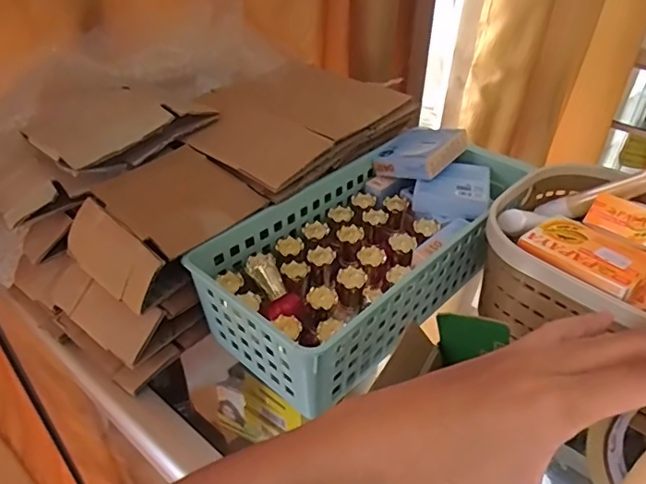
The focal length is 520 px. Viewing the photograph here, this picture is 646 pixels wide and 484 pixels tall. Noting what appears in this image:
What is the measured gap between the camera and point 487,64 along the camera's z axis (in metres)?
1.00

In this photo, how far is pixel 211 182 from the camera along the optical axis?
42.2 centimetres

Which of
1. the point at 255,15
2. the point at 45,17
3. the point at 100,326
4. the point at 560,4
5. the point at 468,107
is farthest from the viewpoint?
the point at 468,107

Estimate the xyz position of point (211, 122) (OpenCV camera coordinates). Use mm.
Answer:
(-100, -107, 467)

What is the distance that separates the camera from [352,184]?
0.48 meters

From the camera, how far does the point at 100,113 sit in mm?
492

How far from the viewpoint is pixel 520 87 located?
1.01 m

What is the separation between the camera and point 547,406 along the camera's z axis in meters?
0.21

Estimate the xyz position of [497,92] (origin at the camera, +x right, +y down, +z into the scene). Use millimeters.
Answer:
(343, -292, 1021)

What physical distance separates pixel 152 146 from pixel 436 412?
0.32 metres

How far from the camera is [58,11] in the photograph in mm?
562

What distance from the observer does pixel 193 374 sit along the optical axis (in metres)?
0.66

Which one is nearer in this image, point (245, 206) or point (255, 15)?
point (245, 206)

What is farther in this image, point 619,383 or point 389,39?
point 389,39

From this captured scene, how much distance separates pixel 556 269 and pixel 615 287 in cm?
3.7

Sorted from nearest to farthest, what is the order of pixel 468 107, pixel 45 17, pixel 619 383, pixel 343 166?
pixel 619 383 → pixel 343 166 → pixel 45 17 → pixel 468 107

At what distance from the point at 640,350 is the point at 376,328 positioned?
173 mm

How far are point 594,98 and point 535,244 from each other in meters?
1.14

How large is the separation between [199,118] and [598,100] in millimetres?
1183

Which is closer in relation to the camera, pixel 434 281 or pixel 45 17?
pixel 434 281

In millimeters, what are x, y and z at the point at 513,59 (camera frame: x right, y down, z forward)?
(355, -340, 971)

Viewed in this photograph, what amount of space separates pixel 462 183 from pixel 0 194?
1.336 ft

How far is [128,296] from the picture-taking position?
0.37 m
